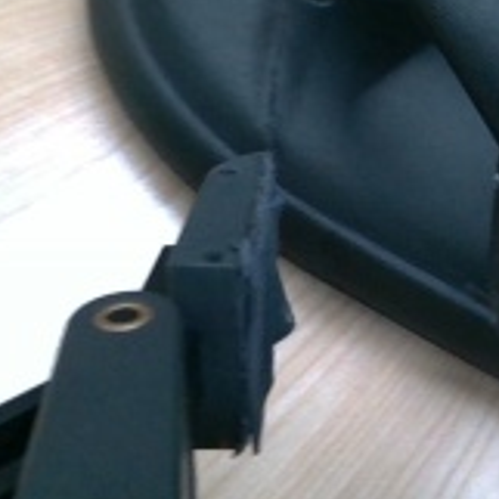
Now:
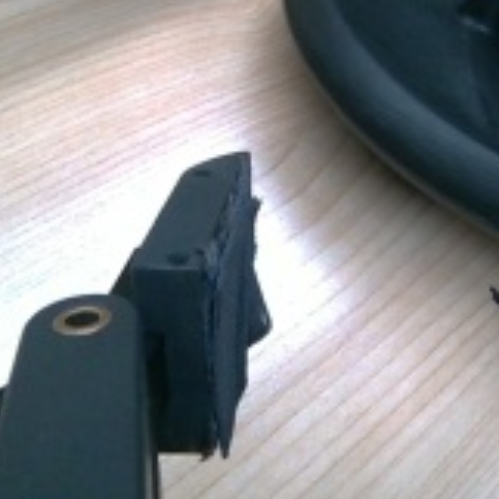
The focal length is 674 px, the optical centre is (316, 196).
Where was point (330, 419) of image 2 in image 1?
hidden
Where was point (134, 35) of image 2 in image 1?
out of view
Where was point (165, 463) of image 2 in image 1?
out of view
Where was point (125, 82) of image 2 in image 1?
out of view
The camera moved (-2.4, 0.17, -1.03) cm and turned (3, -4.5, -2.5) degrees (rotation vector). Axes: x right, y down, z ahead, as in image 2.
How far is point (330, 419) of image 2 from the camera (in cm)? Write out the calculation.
Same point in image 1: hidden, so can't triangulate
Estimated depth ≈ 15.9 cm
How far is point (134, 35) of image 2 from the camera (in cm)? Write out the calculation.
Same point in image 1: out of view, so can't triangulate
Estimated depth ≈ 19.3 cm
